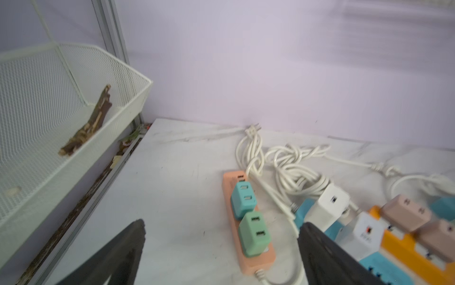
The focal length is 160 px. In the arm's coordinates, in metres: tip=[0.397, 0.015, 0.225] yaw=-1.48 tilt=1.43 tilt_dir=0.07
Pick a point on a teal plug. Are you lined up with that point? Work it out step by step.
Teal plug: pixel (244, 202)
Spot straight below the gripper: below the picture
Gap right in the picture: about 0.043 m
Gap up in the picture: about 0.096 m
Picture right, in the arm's axes = (cos(yaw), sin(yaw)) = (cos(-1.48), sin(-1.48)) = (0.091, -0.996)
Picture up, in the arm's axes = (-sin(yaw), cos(yaw)) = (0.996, 0.091)
Move = gap right * picture right + gap up * picture up = 0.043 * (0.091, -0.996) + 0.096 * (0.996, 0.091) = (0.100, -0.034) m
Target = tip + move = (0.397, 0.015) + (0.100, -0.034) = (0.497, -0.019) m
Length of the move = sqrt(0.100^2 + (-0.034)^2) = 0.106 m
Lined up (within 0.02 m)? 0.106 >= 0.02, so no
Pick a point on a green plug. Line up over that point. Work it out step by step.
Green plug: pixel (255, 236)
Spot straight below the gripper: below the picture
Gap right in the picture: about 0.054 m
Gap up in the picture: about 0.051 m
Picture right, in the arm's axes = (cos(yaw), sin(yaw)) = (cos(-1.48), sin(-1.48)) = (0.091, -0.996)
Picture up, in the arm's axes = (-sin(yaw), cos(yaw)) = (0.996, 0.091)
Move = gap right * picture right + gap up * picture up = 0.054 * (0.091, -0.996) + 0.051 * (0.996, 0.091) = (0.056, -0.049) m
Target = tip + move = (0.397, 0.015) + (0.056, -0.049) = (0.453, -0.034) m
Length of the move = sqrt(0.056^2 + (-0.049)^2) = 0.074 m
Lined up already (within 0.02 m)? 0.074 >= 0.02, so no
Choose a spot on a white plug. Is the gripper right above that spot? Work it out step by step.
White plug: pixel (324, 213)
Spot straight below the gripper: below the picture
Gap right in the picture: about 0.164 m
Gap up in the picture: about 0.087 m
Picture right, in the arm's axes = (cos(yaw), sin(yaw)) = (cos(-1.48), sin(-1.48)) = (0.091, -0.996)
Picture up, in the arm's axes = (-sin(yaw), cos(yaw)) = (0.996, 0.091)
Move = gap right * picture right + gap up * picture up = 0.164 * (0.091, -0.996) + 0.087 * (0.996, 0.091) = (0.102, -0.155) m
Target = tip + move = (0.397, 0.015) + (0.102, -0.155) = (0.499, -0.140) m
Length of the move = sqrt(0.102^2 + (-0.155)^2) = 0.186 m
Lined up (within 0.02 m)? 0.186 >= 0.02, so no
